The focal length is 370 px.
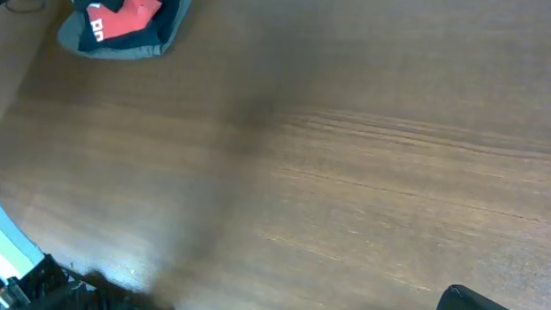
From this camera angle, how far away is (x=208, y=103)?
665mm

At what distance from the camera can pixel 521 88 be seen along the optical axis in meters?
0.478

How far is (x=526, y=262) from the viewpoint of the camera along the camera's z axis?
1.328 ft

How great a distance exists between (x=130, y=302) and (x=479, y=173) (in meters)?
0.527

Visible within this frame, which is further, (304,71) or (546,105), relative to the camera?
(304,71)

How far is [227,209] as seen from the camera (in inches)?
22.33

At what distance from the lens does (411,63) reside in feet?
1.799

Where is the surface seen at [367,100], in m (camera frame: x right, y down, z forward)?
(0.135, -0.079, 0.552)

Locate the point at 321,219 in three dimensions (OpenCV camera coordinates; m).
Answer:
(0.063, 0.088, 0.506)

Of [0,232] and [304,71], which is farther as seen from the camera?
[304,71]

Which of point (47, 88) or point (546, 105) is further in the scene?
point (47, 88)

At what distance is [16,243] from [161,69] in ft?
1.393

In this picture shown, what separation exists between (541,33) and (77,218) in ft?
2.585

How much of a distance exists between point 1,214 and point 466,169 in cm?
57.7

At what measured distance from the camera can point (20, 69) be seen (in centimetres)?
93.3

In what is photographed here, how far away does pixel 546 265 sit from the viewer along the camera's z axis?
397 millimetres

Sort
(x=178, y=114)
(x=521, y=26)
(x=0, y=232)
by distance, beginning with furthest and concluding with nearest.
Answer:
(x=178, y=114) → (x=521, y=26) → (x=0, y=232)

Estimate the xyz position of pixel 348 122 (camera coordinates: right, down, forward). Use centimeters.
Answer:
(10.6, -4.7, 54.9)

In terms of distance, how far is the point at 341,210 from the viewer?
502mm

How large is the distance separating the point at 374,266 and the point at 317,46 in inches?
14.24

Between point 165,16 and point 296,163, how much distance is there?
43.1 cm

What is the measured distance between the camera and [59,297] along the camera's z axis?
0.258 feet

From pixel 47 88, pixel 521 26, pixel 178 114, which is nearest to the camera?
pixel 521 26
